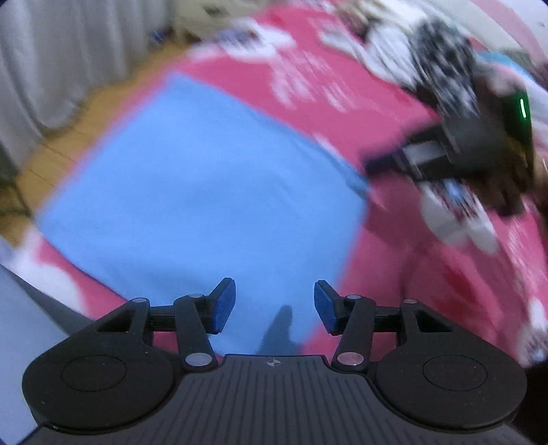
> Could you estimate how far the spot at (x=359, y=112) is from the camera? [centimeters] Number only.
36.6
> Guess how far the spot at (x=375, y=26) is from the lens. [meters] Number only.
0.535
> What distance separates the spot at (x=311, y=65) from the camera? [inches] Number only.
15.9
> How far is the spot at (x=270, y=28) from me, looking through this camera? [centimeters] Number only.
45.5
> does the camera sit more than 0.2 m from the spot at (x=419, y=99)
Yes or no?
yes
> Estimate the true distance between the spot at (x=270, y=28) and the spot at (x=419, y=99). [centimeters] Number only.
37.6
